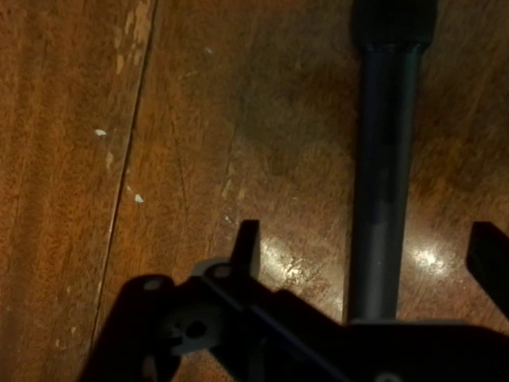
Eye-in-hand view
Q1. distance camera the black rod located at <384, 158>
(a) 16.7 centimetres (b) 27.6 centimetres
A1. (a) 16.7 centimetres

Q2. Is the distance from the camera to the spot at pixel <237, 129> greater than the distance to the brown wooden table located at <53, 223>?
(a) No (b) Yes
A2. (a) No

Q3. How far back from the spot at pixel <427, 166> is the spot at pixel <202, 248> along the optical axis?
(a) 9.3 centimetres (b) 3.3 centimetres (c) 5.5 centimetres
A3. (b) 3.3 centimetres

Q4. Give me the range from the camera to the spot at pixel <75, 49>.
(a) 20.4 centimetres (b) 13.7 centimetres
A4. (a) 20.4 centimetres

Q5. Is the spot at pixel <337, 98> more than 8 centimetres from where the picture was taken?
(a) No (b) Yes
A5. (b) Yes

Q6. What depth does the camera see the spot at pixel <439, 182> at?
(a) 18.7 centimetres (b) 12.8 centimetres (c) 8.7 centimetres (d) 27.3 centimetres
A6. (a) 18.7 centimetres

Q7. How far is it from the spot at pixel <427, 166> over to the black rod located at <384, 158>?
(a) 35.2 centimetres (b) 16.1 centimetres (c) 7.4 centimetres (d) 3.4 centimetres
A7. (d) 3.4 centimetres

